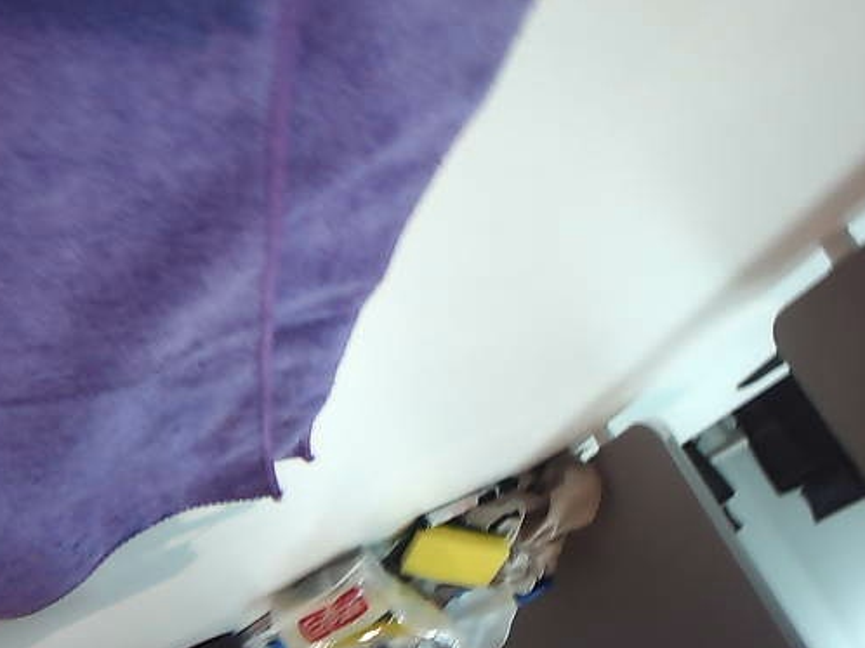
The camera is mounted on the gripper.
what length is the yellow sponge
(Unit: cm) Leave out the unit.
10.6
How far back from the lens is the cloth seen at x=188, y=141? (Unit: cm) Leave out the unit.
15.4
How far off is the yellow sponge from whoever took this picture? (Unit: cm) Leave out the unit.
86.0
